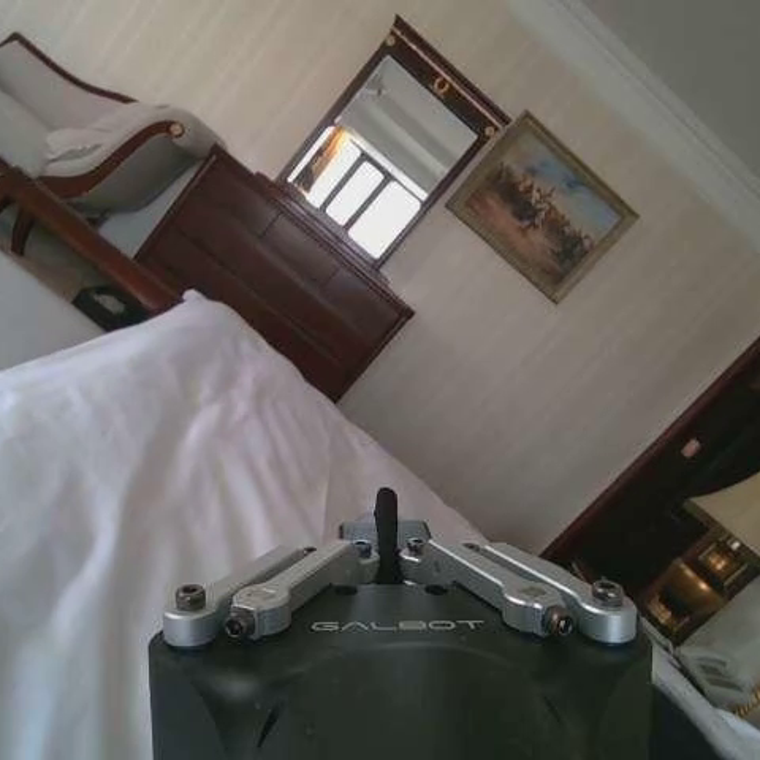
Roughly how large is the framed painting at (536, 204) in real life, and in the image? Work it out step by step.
True size: about 80.0 cm
Opposite edges: (485, 157), (595, 259)
Apparent size = sqrt((595 - 485)^2 + (259 - 157)^2) = 150 px
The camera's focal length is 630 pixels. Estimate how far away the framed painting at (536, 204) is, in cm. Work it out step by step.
Depth = focal length * true size / apparent size = 630 * 80.0 / 150 = 336.0 cm
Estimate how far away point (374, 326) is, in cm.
293.6
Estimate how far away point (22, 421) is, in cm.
58.9
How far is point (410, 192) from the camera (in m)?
3.219
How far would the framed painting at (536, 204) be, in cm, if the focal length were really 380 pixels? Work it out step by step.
Depth = focal length * true size / apparent size = 380 * 80.0 / 150 = 202.7 cm
